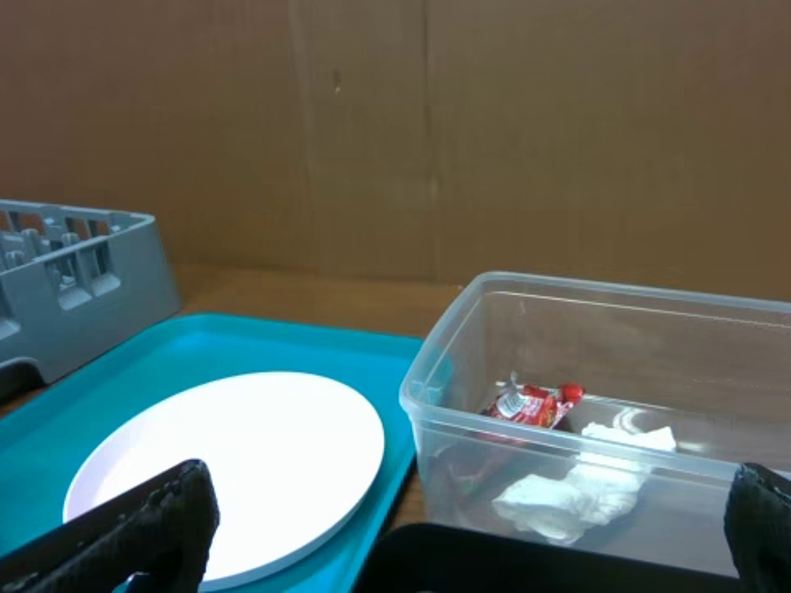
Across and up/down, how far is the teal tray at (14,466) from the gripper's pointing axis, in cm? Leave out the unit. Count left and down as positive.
30.8, 18.3
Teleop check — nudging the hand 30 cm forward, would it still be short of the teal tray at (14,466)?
nope
